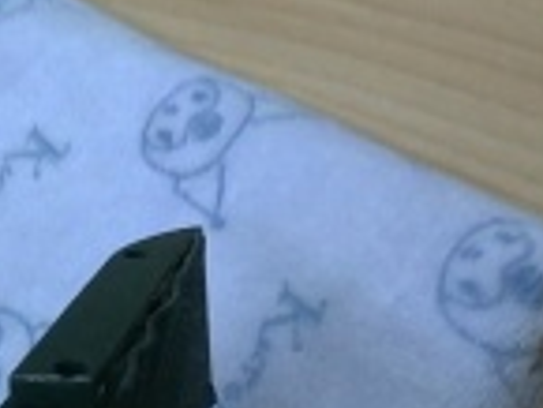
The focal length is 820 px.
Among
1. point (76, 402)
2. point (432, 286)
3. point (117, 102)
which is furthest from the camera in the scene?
point (117, 102)

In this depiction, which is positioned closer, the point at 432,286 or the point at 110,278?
the point at 110,278

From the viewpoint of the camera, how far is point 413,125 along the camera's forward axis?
0.160 meters

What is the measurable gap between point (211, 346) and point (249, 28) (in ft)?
0.294

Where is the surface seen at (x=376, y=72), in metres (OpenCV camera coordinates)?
(0.022, -0.027, 0.169)

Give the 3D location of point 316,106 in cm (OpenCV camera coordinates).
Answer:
(1.0, -2.0, 16.7)

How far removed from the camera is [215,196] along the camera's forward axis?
0.128 meters

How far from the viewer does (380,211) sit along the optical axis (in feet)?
0.380

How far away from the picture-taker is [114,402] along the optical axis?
0.220ft

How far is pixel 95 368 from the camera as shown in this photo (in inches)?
2.60

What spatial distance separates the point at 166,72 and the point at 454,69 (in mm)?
60

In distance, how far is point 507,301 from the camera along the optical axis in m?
0.101

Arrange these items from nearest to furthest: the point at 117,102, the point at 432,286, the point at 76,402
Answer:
the point at 76,402
the point at 432,286
the point at 117,102

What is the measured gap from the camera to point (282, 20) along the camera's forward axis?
18.2 cm

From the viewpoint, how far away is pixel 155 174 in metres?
0.133

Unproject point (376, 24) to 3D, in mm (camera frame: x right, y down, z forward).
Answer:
(23, -39, 176)

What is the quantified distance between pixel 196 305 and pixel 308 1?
11.1 cm

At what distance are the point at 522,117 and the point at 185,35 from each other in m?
0.077

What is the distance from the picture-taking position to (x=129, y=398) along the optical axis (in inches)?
2.74

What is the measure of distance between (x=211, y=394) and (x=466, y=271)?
38mm

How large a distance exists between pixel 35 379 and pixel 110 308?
0.012 meters
